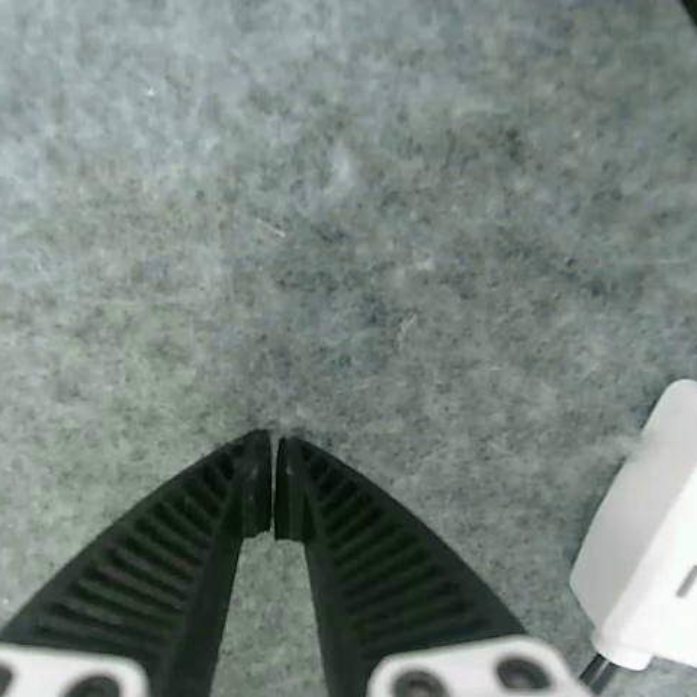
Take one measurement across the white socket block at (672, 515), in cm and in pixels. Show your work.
Actual size ≈ 5.1 cm
Edges: (672, 384), (672, 659)
Size in the image = 659 − 384 = 275 px
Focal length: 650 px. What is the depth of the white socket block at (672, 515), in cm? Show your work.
Distance = focal length × actual size ÷ size in the image = 650 × 5.1 ÷ 275 = 12.1 cm
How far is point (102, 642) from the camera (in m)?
0.079
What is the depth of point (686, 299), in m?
0.122
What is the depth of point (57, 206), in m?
0.112
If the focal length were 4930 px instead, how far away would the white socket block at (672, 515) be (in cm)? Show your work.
Distance = focal length × actual size ÷ size in the image = 4930 × 5.1 ÷ 275 = 91.4 cm
